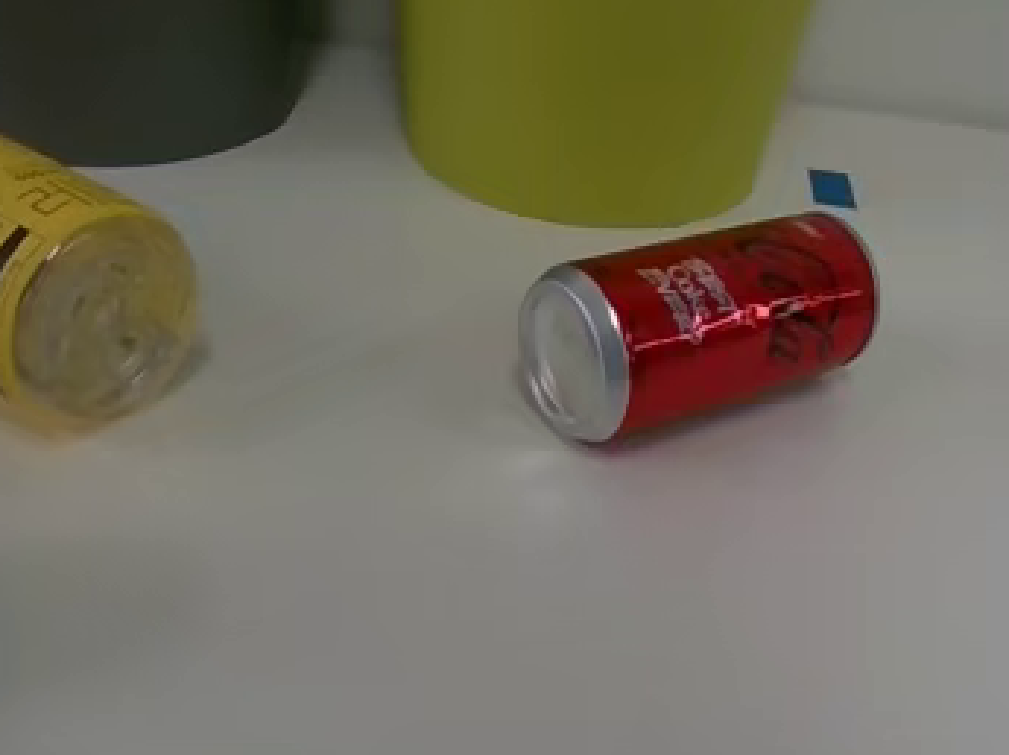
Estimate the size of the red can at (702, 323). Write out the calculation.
Actual size: about 11.3 cm
Edge pixels: (524, 368), (876, 280)
Apparent size = sqrt((876 - 524)^2 + (368 - 280)^2) = 363 px
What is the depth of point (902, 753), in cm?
26.7
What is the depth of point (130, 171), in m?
0.450
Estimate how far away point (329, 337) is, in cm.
37.4
